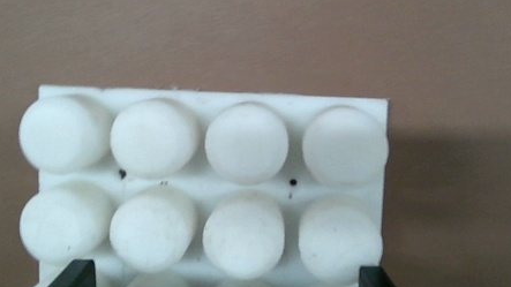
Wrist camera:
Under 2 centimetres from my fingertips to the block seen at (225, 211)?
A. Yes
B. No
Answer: B
